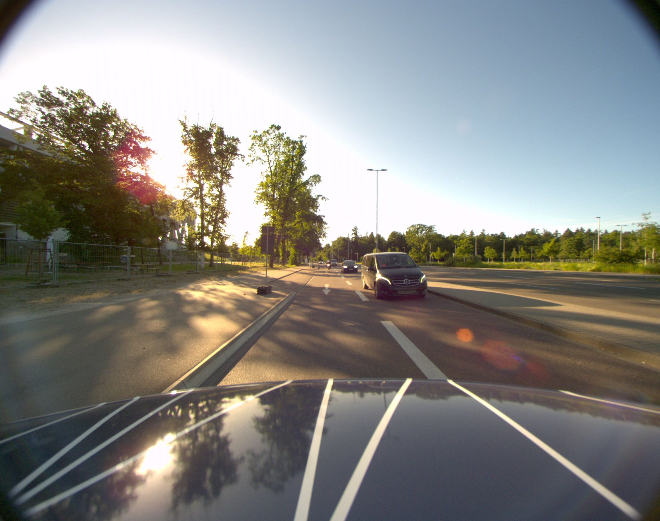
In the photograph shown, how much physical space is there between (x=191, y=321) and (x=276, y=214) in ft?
98.7

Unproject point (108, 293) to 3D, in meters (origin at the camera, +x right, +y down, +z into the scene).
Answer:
(-9.37, 1.27, 9.76)

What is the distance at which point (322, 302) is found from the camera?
9355mm

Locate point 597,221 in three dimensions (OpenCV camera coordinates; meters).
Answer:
(43.95, -6.79, 38.20)

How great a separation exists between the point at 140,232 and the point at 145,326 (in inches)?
994

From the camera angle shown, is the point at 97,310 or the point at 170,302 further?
the point at 170,302

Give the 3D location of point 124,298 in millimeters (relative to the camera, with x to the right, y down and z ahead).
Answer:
(-7983, 1352, 8943)

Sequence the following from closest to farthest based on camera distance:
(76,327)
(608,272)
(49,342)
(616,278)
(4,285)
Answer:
(49,342)
(76,327)
(4,285)
(616,278)
(608,272)

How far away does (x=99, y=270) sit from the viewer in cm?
2132

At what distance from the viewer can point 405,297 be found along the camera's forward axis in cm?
977

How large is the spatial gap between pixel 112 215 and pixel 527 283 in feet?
121

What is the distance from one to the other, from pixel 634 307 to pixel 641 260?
22025mm

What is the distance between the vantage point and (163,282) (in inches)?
539

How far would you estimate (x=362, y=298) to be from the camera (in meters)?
9.95

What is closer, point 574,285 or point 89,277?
point 574,285

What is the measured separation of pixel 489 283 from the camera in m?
14.3

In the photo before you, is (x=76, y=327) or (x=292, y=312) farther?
(x=292, y=312)

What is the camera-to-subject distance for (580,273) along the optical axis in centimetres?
2037

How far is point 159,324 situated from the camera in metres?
5.52

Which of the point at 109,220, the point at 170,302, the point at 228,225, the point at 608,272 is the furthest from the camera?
the point at 228,225

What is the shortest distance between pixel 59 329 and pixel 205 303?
3.49m

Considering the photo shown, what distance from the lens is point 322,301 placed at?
975 cm

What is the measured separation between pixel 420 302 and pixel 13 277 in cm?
2421
